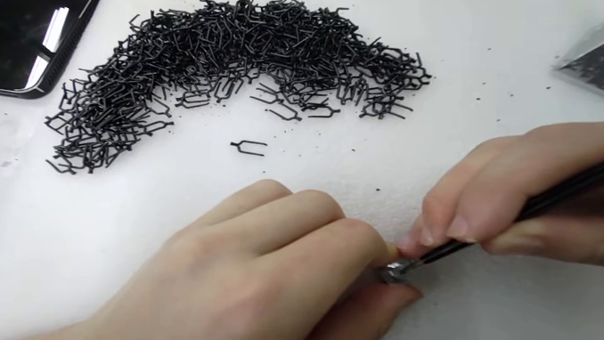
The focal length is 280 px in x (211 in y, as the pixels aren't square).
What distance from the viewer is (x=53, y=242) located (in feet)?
0.383

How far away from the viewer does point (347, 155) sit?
0.513ft

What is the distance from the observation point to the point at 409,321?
0.433 ft

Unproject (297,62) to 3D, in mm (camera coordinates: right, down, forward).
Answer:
(-4, -84, 167)

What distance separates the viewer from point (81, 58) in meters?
0.153

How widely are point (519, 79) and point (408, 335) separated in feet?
0.624

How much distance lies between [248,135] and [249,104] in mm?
25

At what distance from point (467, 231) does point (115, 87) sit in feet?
0.590

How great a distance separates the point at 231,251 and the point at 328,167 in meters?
0.087

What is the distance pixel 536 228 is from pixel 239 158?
116 mm

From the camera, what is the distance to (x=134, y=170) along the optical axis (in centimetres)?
13.4

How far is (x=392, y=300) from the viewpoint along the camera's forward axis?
11.6 centimetres

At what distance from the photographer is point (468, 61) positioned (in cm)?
19.0

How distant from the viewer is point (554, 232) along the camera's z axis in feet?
0.318

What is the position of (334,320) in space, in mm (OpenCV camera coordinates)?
(11, 71, 104)

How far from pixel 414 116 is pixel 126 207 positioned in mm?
167

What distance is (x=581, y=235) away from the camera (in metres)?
0.097

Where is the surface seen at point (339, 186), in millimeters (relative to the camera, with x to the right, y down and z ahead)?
(18, 11, 150)
